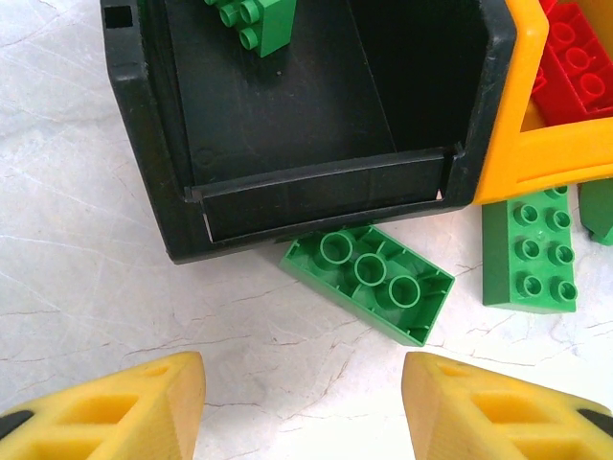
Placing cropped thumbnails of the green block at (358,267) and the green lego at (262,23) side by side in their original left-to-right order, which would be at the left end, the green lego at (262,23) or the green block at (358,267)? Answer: The green lego.
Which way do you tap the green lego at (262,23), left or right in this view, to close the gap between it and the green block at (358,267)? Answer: Right.
